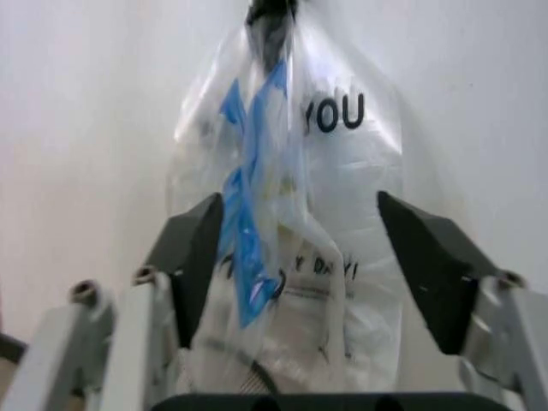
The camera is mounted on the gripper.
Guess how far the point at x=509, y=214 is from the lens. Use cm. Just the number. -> 31.1
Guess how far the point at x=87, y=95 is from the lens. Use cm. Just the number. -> 54.4
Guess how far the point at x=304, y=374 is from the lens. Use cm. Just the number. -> 35.8
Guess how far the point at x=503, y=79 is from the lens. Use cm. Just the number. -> 30.3
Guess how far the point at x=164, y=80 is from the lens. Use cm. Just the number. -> 47.2
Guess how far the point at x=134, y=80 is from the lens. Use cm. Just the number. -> 49.6
